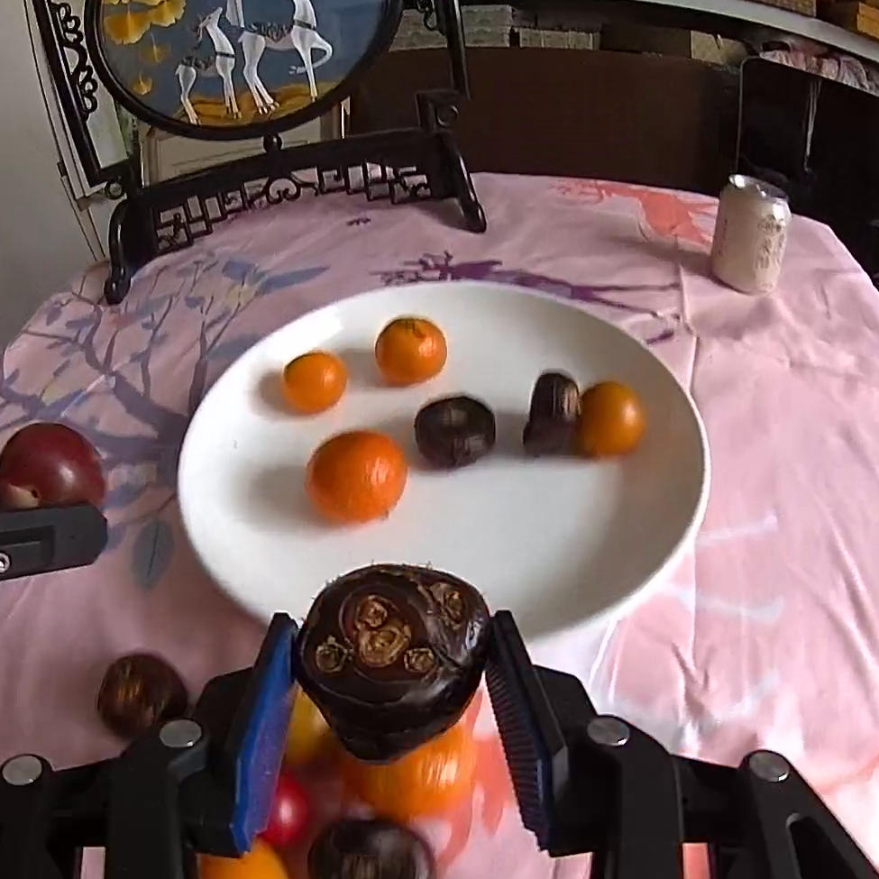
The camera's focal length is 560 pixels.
Weighing the dark round fruit at (370, 869) against the white plate for camera distance, the nearer is the dark round fruit.
From where the picture was taken, the small orange at (356, 474) is about 23.0 centimeters away.
The span of the small orange at (356, 474) from edge to edge is 4.4 centimeters.
